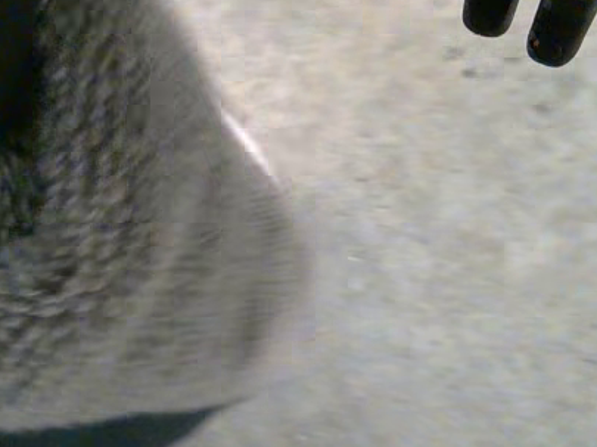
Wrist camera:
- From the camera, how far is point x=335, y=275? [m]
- I'd estimate 0.616 m.
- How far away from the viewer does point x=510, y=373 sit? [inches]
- The depth is 24.0 in.
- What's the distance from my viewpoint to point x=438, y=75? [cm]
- Roughly 53.5 cm.
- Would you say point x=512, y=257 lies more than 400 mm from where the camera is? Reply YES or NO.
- YES.
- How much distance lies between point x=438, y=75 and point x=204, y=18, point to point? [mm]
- About 234 mm.
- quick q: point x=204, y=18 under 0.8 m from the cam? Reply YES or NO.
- YES.
